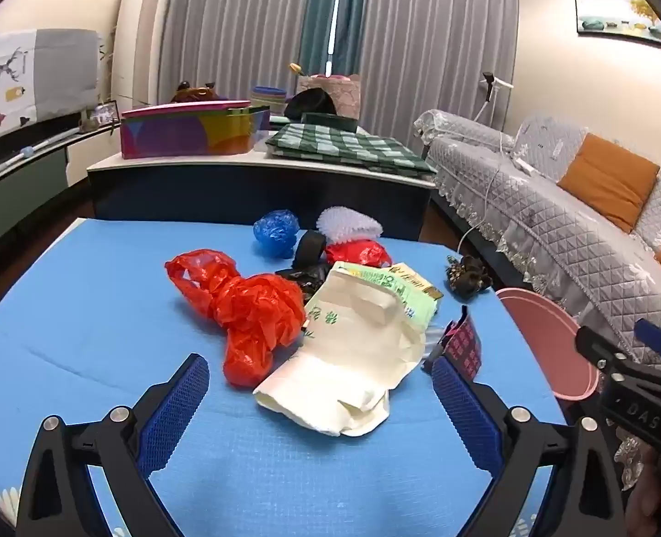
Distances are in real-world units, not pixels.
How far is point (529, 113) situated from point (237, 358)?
8.075 feet

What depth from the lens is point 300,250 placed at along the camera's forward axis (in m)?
0.310

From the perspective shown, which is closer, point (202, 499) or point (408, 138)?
point (202, 499)

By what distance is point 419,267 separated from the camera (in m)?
0.384

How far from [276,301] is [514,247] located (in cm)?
91.2

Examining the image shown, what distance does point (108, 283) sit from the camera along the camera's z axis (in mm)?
264

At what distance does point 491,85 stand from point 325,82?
5.692 feet

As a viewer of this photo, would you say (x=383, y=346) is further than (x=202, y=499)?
Yes

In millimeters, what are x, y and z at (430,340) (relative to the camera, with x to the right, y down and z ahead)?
(100, 71, 263)

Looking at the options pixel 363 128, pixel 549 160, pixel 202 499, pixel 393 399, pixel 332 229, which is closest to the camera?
pixel 202 499

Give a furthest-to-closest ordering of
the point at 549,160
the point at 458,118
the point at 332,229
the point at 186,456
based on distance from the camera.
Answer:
the point at 458,118, the point at 549,160, the point at 332,229, the point at 186,456

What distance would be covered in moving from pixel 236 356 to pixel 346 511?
0.134 m

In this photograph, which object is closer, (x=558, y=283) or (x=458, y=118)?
(x=558, y=283)

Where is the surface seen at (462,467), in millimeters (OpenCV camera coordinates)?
(103, 151, 158)

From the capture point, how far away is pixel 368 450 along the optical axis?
0.171m

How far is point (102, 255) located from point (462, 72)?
8.394ft

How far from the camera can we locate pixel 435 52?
64.39 inches

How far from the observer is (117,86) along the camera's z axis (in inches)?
46.66

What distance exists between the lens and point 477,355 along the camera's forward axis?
23.5cm

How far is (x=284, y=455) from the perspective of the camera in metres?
0.160

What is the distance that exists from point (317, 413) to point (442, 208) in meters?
1.455

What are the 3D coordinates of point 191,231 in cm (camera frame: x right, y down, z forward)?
(-20.7, -5.7, 38.4)

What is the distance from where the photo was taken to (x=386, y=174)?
1.296 feet
